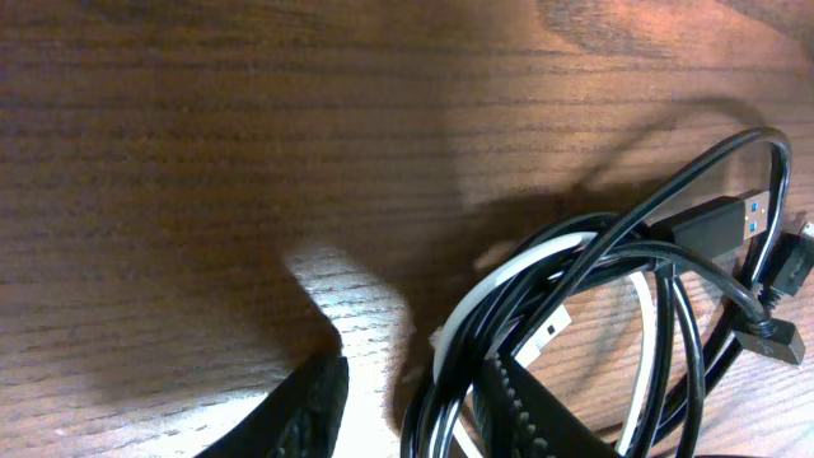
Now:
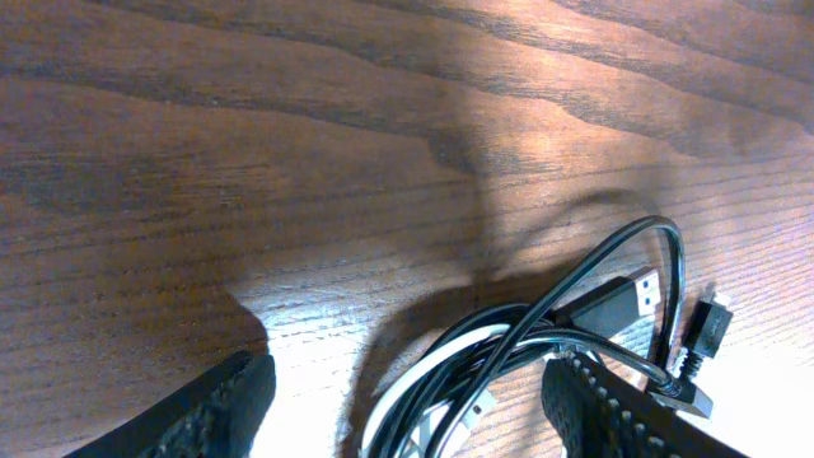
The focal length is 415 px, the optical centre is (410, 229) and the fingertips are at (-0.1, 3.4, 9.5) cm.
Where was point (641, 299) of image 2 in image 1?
[748, 223]
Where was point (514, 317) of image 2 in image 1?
[603, 226]
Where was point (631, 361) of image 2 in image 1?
[731, 289]
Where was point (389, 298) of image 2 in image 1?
[468, 186]
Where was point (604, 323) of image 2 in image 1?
[706, 243]
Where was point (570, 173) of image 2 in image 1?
[685, 65]
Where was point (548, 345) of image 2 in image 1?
[641, 261]
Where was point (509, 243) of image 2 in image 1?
[606, 141]
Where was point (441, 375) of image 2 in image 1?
[528, 282]
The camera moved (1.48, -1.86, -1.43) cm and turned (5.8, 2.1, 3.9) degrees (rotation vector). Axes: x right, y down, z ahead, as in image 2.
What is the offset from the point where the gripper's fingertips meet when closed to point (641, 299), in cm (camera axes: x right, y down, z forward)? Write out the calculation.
Match in image 1: (748, 223)
Lens distortion: small
Without the rotation = (748, 223) rotated by (-5.8, -2.1, -3.9) degrees = (724, 243)
Disparity in x = 724 - 641 = 83 px
Pixels from centre = 724 - 410 = 314 px
Depth = (focal length · move right - pixels from centre · move ahead) / disparity = (415 · 1.48 - 314 · (-1.43)) / 83 = (614.2 - (-449.02)) / 83 = 1063.22 / 83 = 12.8 cm
Right of the camera = (x - centre x) · depth / focal length = (641 - 410) · 12.8 / 415 = 7.1 cm
Down from the camera = (y - centre y) · depth / focal length = (299 - 229) · 12.8 / 415 = 2.2 cm
Offset = (right, down, depth) - fingertips = (7.1, 2.2, 12.8) - (-0.1, 3.4, 9.5) = (7.2, -1.2, 3.3) cm
Between the fingers? no
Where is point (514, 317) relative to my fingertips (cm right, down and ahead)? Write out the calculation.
Match in image 1: (603, 226)
Lens distortion: small
Without the rotation = (603, 226) rotated by (-5.8, -2.1, -3.9) degrees = (586, 255)
Disparity in x = 586 - 514 = 72 px
Pixels from centre = 586 - 410 = 176 px
Depth = (focal length · move right - pixels from centre · move ahead) / disparity = (415 · 1.48 - 176 · (-1.43)) / 72 = (614.2 - (-251.68)) / 72 = 865.88 / 72 = 12.0 cm
Right of the camera = (x - centre x) · depth / focal length = (514 - 410) · 12.0 / 415 = 3.0 cm
Down from the camera = (y - centre y) · depth / focal length = (317 - 229) · 12.0 / 415 = 2.5 cm
Offset = (right, down, depth) - fingertips = (3.0, 2.5, 12.0) - (-0.1, 3.4, 9.5) = (3.1, -0.9, 2.5) cm
Between the fingers? no
